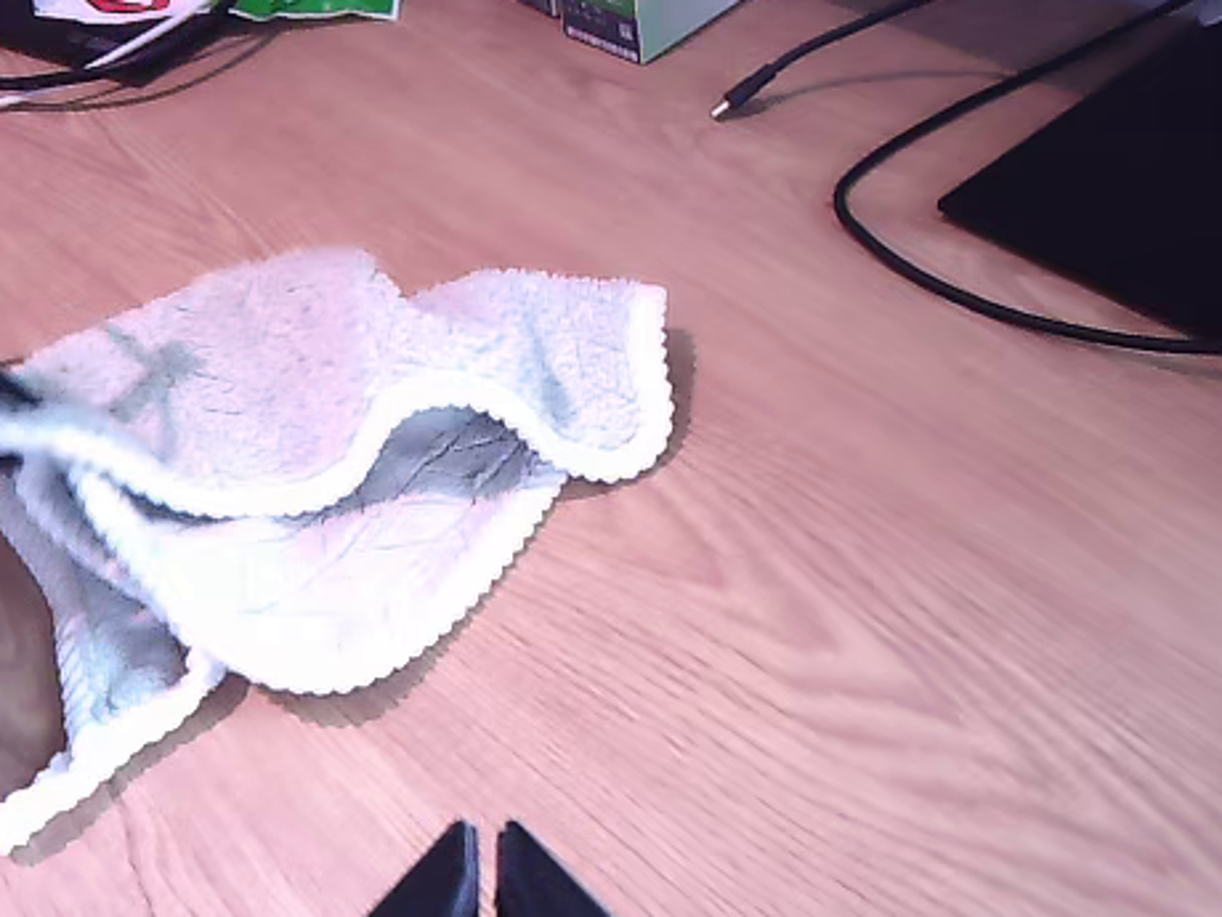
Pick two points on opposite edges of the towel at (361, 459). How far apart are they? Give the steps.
Actual size ≈ 20.6 cm
Edge pixels: (44, 590), (663, 335)
Apparent size = √((663 − 44)² + (590 − 335)²) = 669 px
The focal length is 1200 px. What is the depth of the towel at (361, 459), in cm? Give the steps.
Distance from the camera = focal length × actual size ÷ apparent size = 1200 × 20.6 ÷ 669 = 37.0 cm
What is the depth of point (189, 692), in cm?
33.5
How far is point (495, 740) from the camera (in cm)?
31.3
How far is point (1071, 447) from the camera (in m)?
0.343
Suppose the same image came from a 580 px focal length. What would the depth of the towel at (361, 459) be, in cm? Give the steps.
Distance from the camera = focal length × actual size ÷ apparent size = 580 × 20.6 ÷ 669 = 17.9 cm
